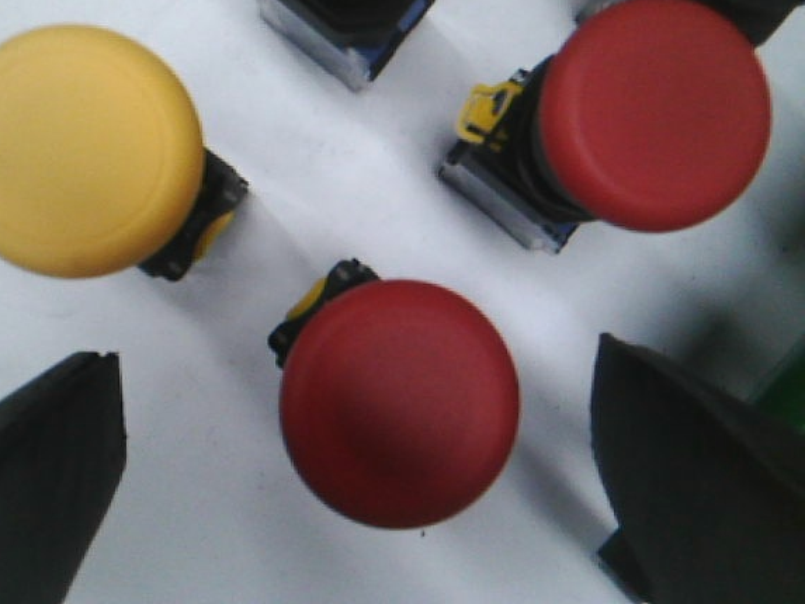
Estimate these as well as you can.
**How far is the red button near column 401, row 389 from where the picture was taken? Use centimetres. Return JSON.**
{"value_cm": 10.8}

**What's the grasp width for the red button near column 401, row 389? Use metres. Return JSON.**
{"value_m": 0.038}

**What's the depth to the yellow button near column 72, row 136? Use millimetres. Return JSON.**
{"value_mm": 104}

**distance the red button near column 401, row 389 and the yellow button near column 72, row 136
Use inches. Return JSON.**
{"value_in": 2.5}

